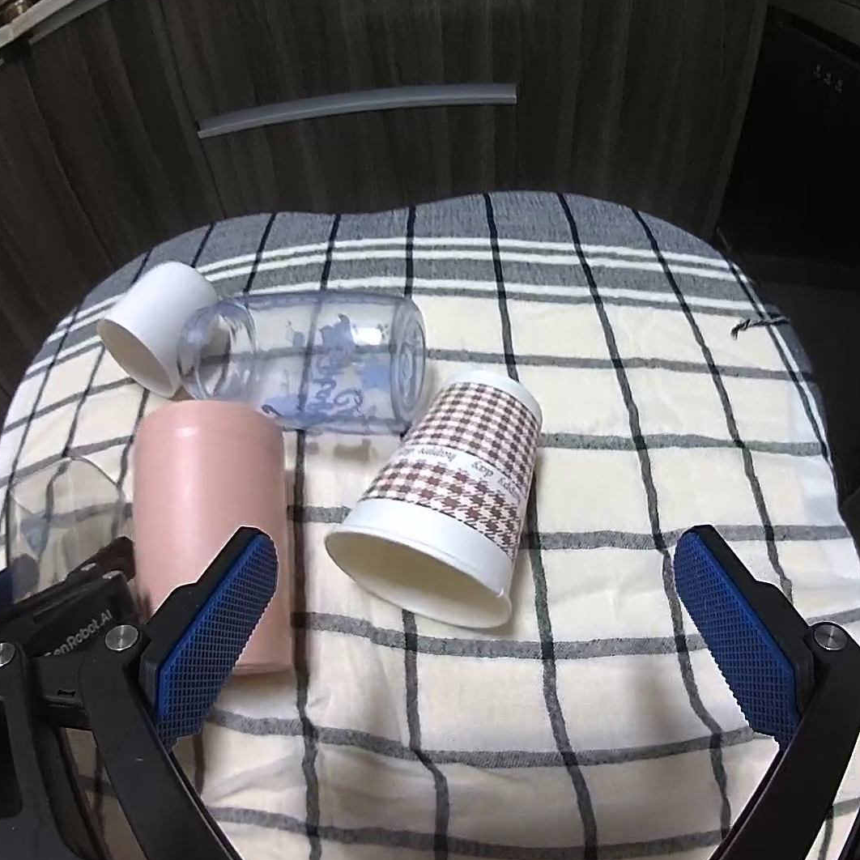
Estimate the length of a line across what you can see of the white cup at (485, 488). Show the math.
Actual span ≈ 10.5 cm
Opposite edges: (396, 605), (541, 417)
Span in the image = √((541 − 396)² + (605 − 417)²) = 237 px
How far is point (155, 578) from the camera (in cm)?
15.5
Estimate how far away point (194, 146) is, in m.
0.779
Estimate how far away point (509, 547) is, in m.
0.172
